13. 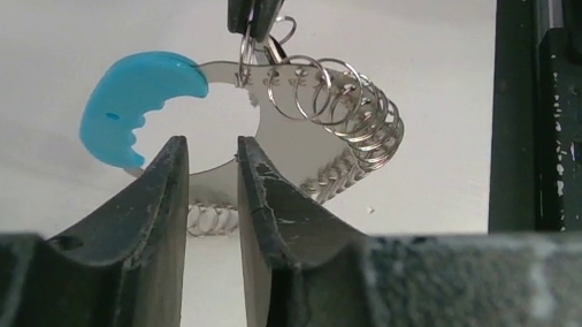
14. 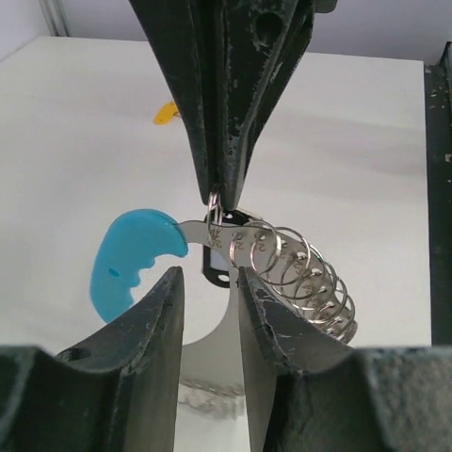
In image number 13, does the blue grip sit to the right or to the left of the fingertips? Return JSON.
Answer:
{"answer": "left"}
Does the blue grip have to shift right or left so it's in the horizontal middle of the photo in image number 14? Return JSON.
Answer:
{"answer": "right"}
